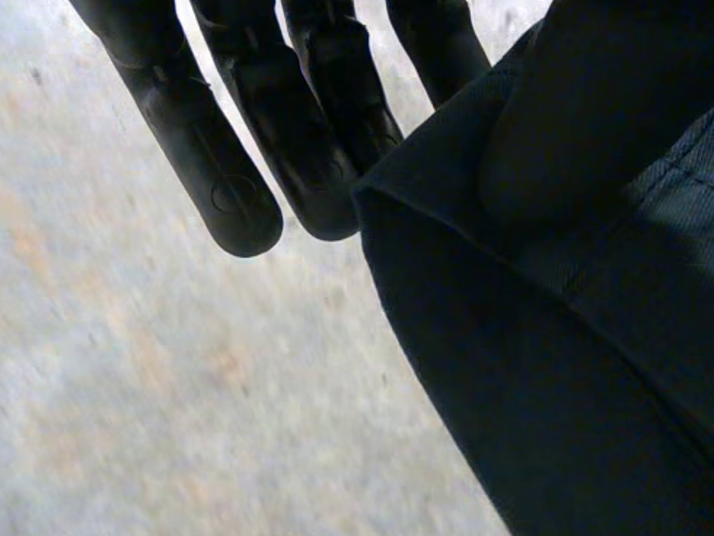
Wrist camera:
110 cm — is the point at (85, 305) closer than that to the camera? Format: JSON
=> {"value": true}
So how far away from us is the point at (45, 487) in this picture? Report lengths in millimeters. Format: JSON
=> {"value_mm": 490}
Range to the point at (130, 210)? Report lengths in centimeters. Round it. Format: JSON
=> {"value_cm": 54}
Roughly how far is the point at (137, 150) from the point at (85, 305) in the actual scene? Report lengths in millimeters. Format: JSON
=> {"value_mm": 151}
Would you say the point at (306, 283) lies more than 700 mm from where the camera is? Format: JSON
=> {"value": false}
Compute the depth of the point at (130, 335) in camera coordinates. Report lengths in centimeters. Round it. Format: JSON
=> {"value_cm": 52}
